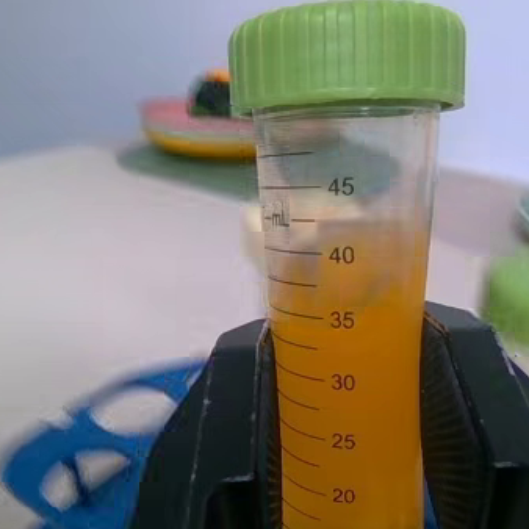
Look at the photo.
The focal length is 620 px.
The true width of the green cap located at (337, 50) is 1.1 centimetres.
From one end to the other, the green cap located at (337, 50) is roughly 3.1 centimetres.
